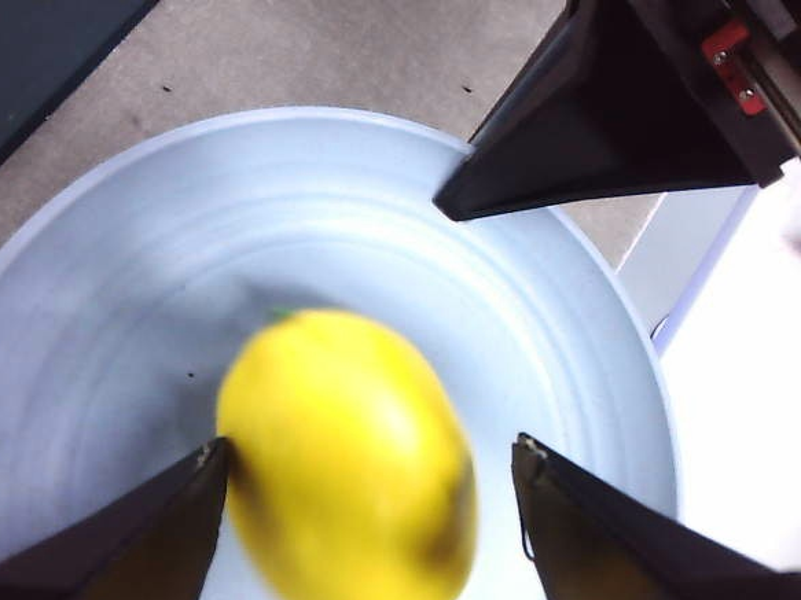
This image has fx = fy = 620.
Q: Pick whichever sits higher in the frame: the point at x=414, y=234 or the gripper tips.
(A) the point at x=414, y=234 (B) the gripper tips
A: (A)
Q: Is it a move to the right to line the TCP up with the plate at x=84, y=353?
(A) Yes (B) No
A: (B)
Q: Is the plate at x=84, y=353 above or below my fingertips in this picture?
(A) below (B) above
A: (B)
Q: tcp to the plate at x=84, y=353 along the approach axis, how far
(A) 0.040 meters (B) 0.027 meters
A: (A)
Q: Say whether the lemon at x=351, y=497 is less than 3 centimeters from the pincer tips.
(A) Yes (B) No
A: (A)
